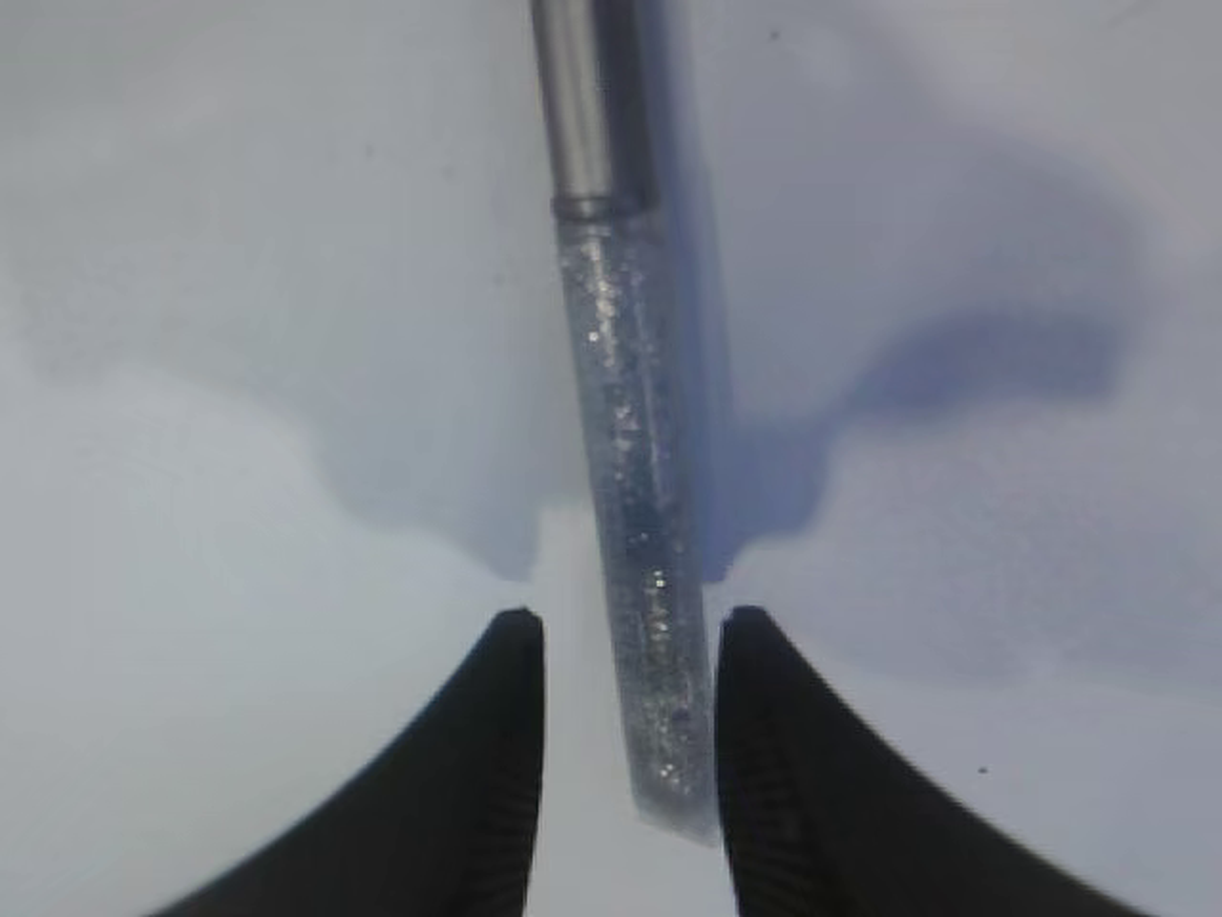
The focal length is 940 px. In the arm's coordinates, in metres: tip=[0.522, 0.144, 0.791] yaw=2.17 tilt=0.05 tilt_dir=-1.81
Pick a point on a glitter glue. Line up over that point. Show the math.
Glitter glue: at (640, 575)
Where the gripper would land: (632, 617)
Error right in the image: about 0.001 m
Error up in the image: about 0.007 m
Image right, in the arm's axes = (cos(yaw), sin(yaw)) = (cos(2.17), sin(2.17)) = (-0.564, 0.826)
Image up, in the arm's axes = (-sin(yaw), cos(yaw)) = (-0.826, -0.564)
Move = error right * image right + error up * image up = 0.001 * (-0.564, 0.826) + 0.007 * (-0.826, -0.564) = (-0.006, -0.003) m
Goal = tip + move = (0.522, 0.144) + (-0.006, -0.003) = (0.516, 0.141) m
Distance to move = sqrt((-0.006)^2 + (-0.003)^2) = 0.007 m
Lined up already (within 0.02 m)? 0.007 < 0.02, so yes
